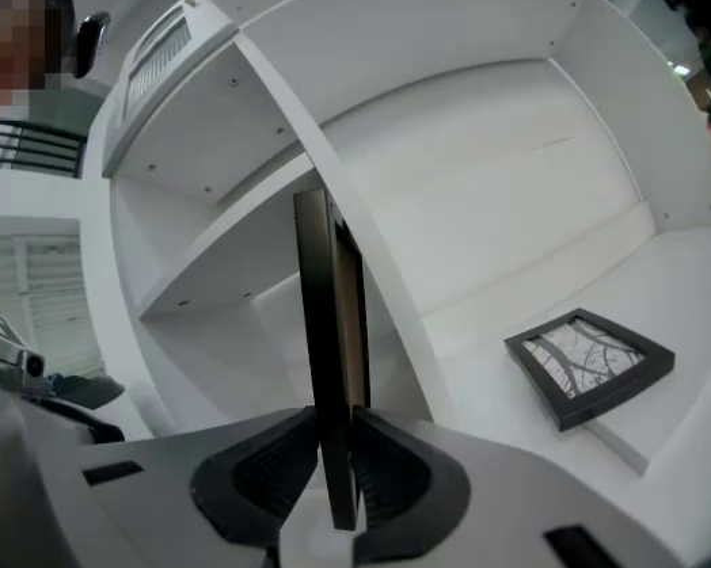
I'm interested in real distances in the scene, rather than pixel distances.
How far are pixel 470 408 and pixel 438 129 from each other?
463 mm

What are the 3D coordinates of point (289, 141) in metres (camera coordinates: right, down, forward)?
(-0.124, -0.286, 0.355)

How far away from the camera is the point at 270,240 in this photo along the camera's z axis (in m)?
0.190

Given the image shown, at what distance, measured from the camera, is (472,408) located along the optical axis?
180 mm

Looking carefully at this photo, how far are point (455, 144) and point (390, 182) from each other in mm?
151

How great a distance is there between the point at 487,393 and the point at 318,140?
11.13 inches

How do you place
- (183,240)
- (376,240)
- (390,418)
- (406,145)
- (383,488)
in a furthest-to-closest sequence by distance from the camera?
1. (406,145)
2. (183,240)
3. (376,240)
4. (390,418)
5. (383,488)

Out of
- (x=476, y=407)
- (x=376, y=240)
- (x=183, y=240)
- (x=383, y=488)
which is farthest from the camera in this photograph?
(x=183, y=240)

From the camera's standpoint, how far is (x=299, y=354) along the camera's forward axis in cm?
38.8

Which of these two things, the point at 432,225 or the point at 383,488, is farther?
the point at 432,225

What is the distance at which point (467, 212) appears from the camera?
1.116ft

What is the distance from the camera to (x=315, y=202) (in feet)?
0.301

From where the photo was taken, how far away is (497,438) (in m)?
0.128

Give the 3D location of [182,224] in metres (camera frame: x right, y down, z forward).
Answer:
(-0.300, -0.114, 0.286)

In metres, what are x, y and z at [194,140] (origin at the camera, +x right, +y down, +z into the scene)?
(-0.245, -0.236, 0.235)

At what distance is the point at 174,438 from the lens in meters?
0.043

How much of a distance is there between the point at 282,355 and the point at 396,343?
0.772 feet

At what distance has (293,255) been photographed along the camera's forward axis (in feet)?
0.893

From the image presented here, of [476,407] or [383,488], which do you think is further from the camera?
[476,407]

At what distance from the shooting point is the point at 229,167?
33.3 cm

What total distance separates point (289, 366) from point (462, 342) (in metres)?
0.334

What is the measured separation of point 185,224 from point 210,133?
162 mm

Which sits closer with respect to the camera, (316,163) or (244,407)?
(316,163)
